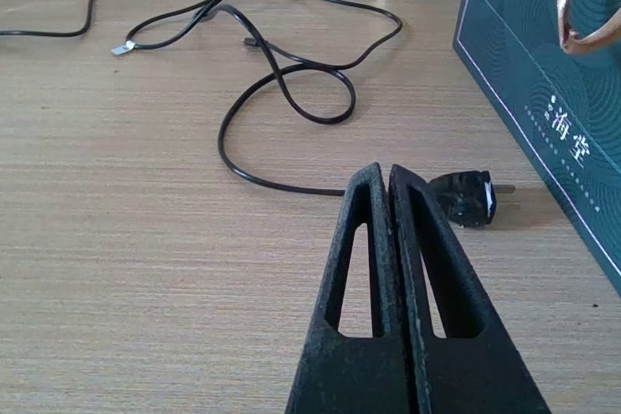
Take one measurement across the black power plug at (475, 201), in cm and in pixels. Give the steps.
True size: about 3.0 cm
Opposite edges: (468, 171), (482, 225)
Size in pixels = sqrt((482 - 468)^2 + (225 - 171)^2) = 56 px
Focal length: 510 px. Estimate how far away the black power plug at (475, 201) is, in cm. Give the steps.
Depth = focal length * true size / size in pixels = 510 * 3.0 / 56 = 27.3 cm
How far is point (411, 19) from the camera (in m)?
0.42
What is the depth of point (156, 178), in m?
0.30
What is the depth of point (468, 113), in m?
0.34
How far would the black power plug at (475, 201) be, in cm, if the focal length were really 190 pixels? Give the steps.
Depth = focal length * true size / size in pixels = 190 * 3.0 / 56 = 10.2 cm
